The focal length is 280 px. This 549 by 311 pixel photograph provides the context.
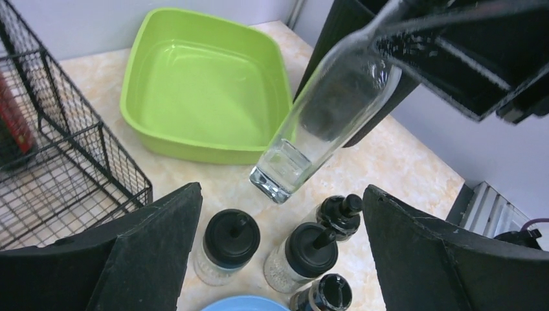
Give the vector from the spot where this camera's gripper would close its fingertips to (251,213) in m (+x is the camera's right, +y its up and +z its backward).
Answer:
(-0.045, -0.074, -0.303)

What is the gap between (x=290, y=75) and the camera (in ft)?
2.378

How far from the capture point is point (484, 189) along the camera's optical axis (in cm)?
70.9

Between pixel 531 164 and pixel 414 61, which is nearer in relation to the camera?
pixel 414 61

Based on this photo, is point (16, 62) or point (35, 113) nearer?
point (16, 62)

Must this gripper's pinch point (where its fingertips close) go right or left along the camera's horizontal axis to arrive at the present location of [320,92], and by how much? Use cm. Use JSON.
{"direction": "right", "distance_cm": 3.0}

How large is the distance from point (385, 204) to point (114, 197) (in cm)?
39.1

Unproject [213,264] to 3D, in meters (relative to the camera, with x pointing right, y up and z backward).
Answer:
(-0.071, -0.119, -0.304)

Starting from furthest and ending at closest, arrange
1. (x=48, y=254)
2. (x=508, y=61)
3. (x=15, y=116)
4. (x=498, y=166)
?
(x=498, y=166)
(x=15, y=116)
(x=508, y=61)
(x=48, y=254)

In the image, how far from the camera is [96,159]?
40.4 centimetres

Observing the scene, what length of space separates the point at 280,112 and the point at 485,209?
54.8 cm

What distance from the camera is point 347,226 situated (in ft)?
1.189

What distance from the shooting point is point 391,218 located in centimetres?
11.0

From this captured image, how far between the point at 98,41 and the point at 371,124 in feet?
1.816

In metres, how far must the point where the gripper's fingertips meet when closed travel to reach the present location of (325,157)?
0.108

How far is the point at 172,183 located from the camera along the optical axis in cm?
43.7

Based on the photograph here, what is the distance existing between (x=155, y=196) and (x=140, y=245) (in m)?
0.360

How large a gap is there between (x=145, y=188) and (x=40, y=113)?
9.14 inches

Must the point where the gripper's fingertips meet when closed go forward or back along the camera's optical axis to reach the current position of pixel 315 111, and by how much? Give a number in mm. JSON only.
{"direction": "forward", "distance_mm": 69}

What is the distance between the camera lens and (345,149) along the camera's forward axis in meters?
0.622

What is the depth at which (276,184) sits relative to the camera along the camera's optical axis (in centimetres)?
30.2

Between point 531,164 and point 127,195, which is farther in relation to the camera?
point 531,164

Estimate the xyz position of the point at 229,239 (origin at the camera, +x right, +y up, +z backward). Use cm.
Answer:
(-5.3, -8.9, -29.8)

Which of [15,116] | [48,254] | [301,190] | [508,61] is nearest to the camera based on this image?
[48,254]

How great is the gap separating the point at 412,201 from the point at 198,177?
445 millimetres

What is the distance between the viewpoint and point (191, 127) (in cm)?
51.0

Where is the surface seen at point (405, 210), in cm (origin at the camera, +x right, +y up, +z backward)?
(4.7, -2.0, -10.4)
